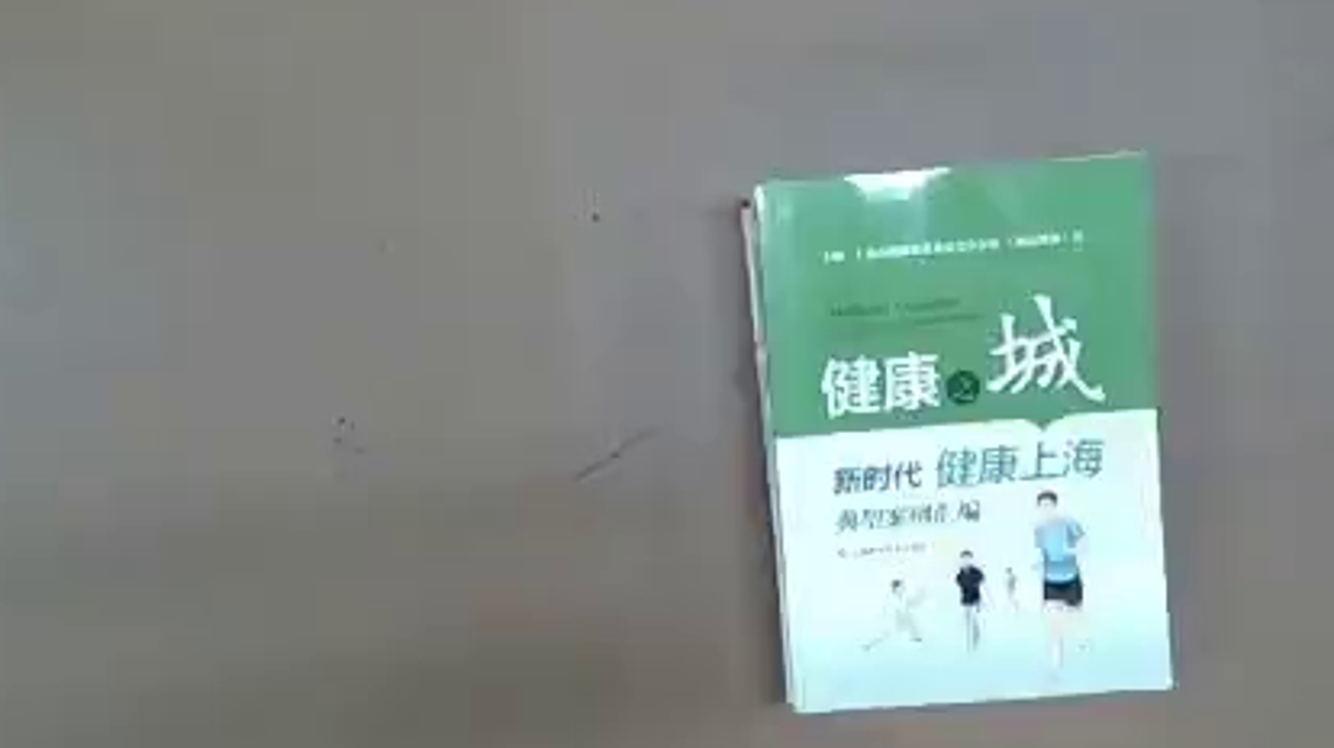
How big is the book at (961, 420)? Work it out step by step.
True span ≈ 23.9 cm
Edges: (945, 170), (980, 701)
Span in the image = √((980 - 945)² + (701 - 170)²) = 532 px
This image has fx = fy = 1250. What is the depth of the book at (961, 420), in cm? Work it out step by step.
Depth = focal length × true span / span in the image = 1250 × 23.9 / 532 = 56.2 cm
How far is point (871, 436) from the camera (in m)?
0.559
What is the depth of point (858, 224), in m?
0.549
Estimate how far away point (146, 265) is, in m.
0.593
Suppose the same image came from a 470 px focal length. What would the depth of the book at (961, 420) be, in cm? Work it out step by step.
Depth = focal length × true span / span in the image = 470 × 23.9 / 532 = 21.1 cm
